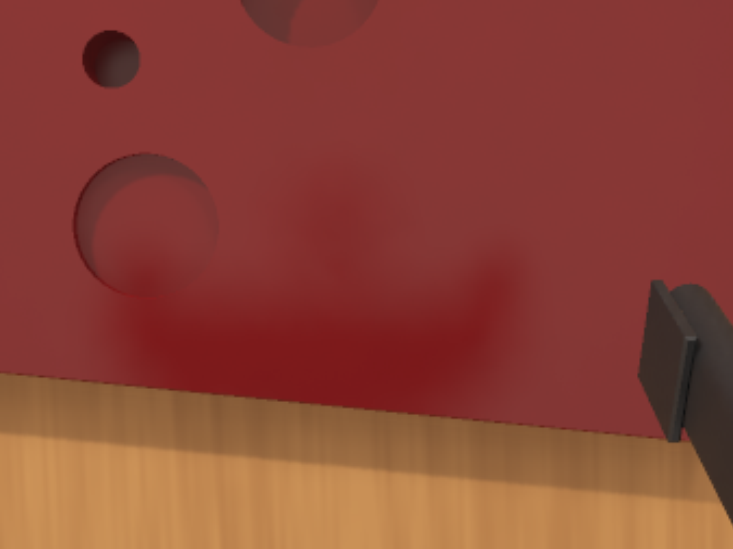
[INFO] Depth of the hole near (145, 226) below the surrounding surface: 0.003m
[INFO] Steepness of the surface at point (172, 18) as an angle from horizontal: 0 degrees
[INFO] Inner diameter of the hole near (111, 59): 0.014m
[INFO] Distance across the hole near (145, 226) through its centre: 0.034m
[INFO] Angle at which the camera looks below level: 86 degrees
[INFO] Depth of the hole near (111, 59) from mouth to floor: 0.012m
